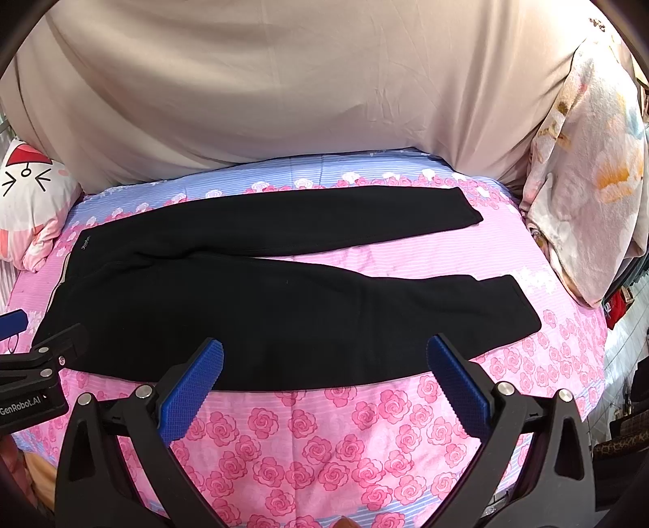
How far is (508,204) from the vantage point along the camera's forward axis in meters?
0.499

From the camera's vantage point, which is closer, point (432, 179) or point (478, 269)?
point (478, 269)

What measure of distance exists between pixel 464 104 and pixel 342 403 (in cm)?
59.3

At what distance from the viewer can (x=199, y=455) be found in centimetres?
18.7

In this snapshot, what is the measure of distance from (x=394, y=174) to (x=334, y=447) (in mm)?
529

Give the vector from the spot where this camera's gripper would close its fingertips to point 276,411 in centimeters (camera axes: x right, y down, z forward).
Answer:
(-5.4, 12.5, 11.0)

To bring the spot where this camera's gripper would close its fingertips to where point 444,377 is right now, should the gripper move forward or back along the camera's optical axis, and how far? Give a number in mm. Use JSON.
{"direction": "back", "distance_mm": 39}

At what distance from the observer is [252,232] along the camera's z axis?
0.386 m

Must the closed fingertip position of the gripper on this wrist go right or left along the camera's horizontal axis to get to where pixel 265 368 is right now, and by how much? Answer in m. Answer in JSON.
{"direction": "left", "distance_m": 0.069}

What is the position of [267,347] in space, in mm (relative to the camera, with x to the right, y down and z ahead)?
(-67, 98, 281)

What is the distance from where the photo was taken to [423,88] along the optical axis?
0.372m

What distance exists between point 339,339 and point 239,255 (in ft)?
0.633

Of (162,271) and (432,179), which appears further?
(432,179)

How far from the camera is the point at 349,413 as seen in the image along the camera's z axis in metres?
0.242

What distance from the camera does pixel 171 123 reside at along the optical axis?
371mm

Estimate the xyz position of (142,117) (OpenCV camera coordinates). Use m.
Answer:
(-0.368, -0.297, 0.340)

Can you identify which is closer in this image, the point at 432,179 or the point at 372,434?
the point at 372,434

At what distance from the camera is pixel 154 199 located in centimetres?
47.6

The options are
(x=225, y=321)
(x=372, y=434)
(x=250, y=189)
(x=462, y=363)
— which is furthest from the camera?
(x=250, y=189)

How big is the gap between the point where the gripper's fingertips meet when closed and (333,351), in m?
0.166

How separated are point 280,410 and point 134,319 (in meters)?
0.245

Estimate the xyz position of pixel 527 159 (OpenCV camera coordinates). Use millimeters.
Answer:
(546, -283, 460)

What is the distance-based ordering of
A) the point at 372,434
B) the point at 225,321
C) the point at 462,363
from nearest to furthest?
the point at 462,363 < the point at 372,434 < the point at 225,321

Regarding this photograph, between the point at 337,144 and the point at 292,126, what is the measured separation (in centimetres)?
11.4

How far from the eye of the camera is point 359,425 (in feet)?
0.764

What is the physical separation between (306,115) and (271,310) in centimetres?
35.0

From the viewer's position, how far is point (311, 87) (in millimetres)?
352
